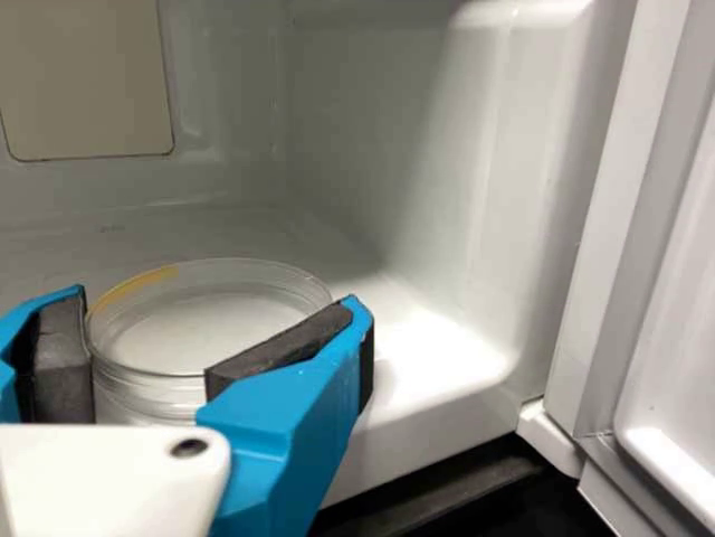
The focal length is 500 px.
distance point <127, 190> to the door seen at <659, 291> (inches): 13
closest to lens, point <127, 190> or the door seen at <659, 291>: door seen at <659, 291>
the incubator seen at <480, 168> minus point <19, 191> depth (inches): -6
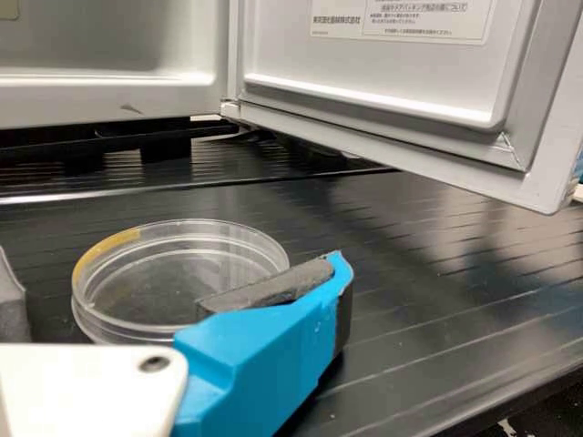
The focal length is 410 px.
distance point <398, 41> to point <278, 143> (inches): 10
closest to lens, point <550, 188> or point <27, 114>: point <550, 188>
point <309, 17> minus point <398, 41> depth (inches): 2
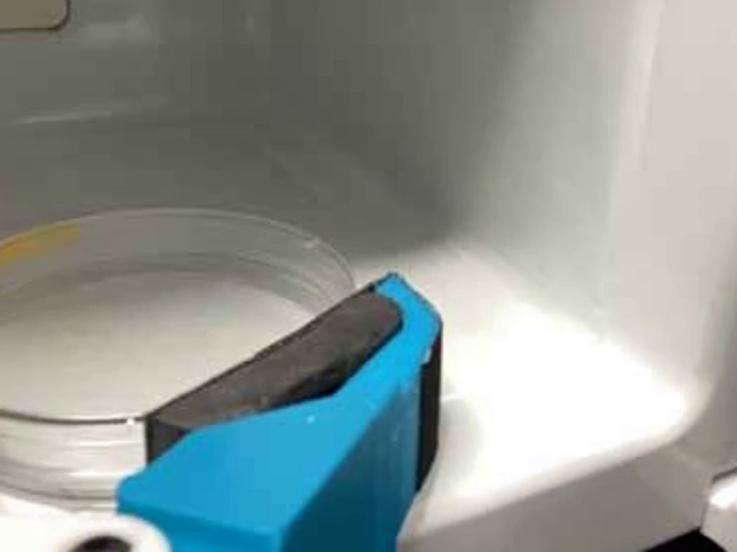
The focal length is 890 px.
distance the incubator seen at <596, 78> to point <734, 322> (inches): 2
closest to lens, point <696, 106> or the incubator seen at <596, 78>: point <696, 106>
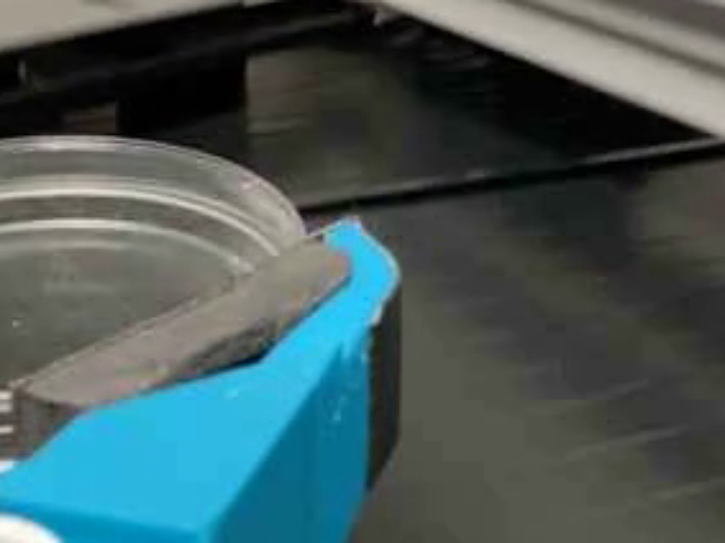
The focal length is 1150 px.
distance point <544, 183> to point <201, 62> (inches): 5
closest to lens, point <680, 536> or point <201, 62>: point <680, 536>
